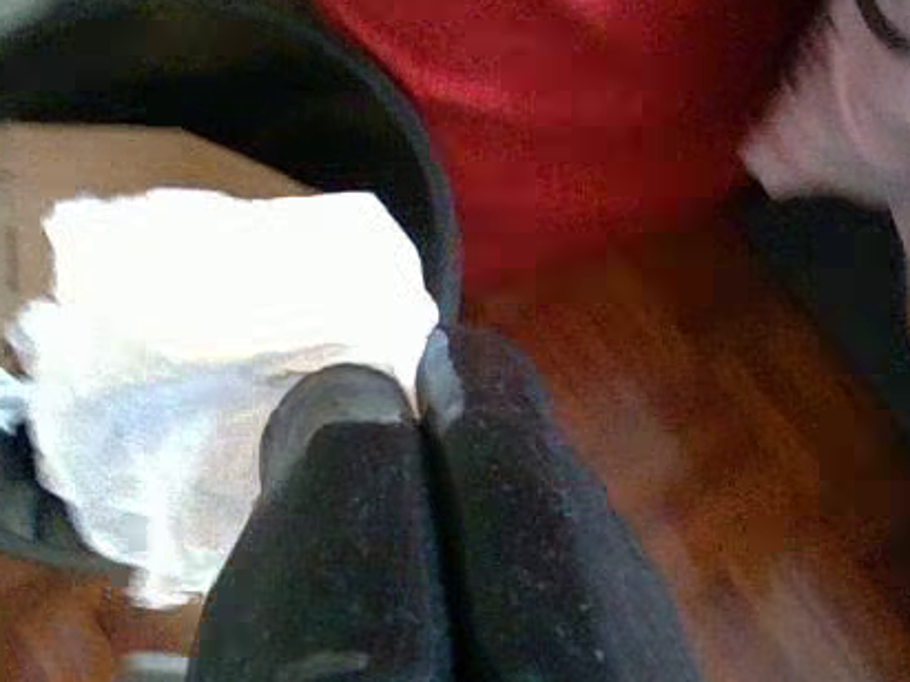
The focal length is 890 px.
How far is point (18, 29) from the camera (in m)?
0.456
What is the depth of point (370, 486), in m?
0.064
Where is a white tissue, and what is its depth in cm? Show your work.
Position in the image: (200, 300)
Opposite edges: (44, 482), (343, 193)
Size in the image = √((343 - 44)² + (482 - 193)²) = 416 px
Actual size ≈ 5.5 cm
Distance = focal length × actual size / size in the image = 890 × 5.5 / 416 = 11.8 cm
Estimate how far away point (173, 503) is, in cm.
11.8
